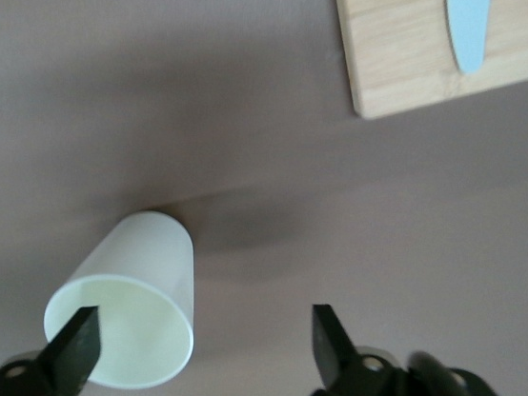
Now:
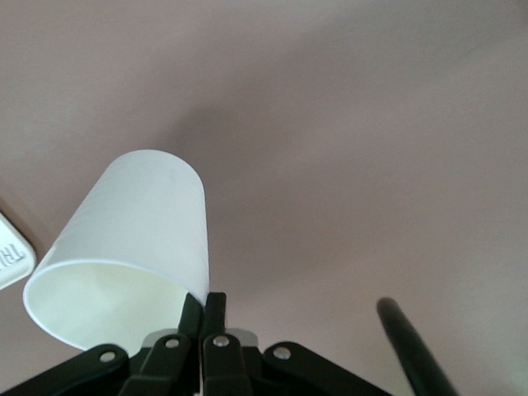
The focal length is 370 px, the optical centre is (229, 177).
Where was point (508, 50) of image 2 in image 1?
[302, 149]
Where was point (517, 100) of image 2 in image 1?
[306, 215]
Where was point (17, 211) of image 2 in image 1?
out of view
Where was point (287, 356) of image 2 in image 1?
on the gripper
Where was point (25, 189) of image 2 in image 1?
out of view
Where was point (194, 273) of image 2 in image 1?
moved
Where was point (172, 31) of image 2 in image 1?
out of view
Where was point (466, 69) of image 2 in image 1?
[247, 158]
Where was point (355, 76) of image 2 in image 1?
[96, 125]
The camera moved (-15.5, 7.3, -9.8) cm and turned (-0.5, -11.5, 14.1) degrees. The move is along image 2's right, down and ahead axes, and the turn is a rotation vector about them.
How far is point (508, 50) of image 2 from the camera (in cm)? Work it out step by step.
Match in image 1: (302, 149)
Lens distortion: small
With the camera's turn undone = (302, 149) rotated by (0.5, 11.5, -14.1) degrees = (372, 116)
Disparity in x = 372 − 508 = -136 px
Pixels from centre = 372 − 229 = 143 px
Depth = (focal length × move right − pixels from centre × move ahead) ÷ disparity = (370 × (-15.5) − 143 × (-9.8)) ÷ (-136) = (-5735 − (-1401.4)) ÷ (-136) = -4333.6 ÷ (-136) = 31.9 cm
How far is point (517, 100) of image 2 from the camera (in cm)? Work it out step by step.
Match in image 1: (306, 215)
Lens distortion: small
With the camera's turn undone = (306, 215) rotated by (0.5, 11.5, -14.1) degrees = (394, 183)
Disparity in x = 394 − 517 = -123 px
Pixels from centre = 394 − 229 = 165 px
Depth = (focal length × move right − pixels from centre × move ahead) ÷ disparity = (370 × (-15.5) − 165 × (-9.8)) ÷ (-123) = (-5735 − (-1617)) ÷ (-123) = -4118 ÷ (-123) = 33.5 cm
